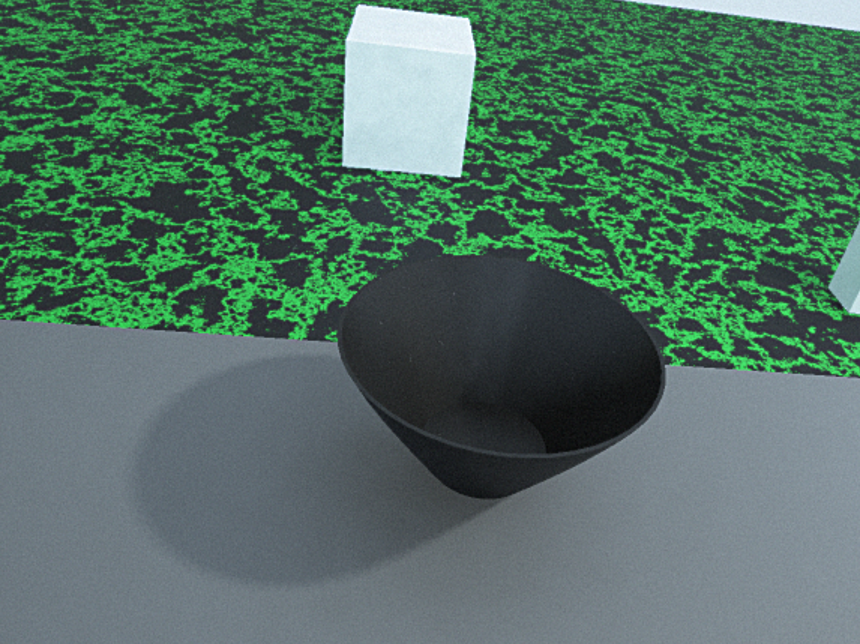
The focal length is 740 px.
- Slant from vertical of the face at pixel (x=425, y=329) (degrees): 32
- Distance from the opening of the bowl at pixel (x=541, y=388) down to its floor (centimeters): 4.7
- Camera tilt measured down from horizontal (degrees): 35
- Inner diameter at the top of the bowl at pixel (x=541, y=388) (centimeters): 10.2
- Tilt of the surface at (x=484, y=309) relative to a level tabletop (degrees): 59
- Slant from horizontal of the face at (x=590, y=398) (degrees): 58
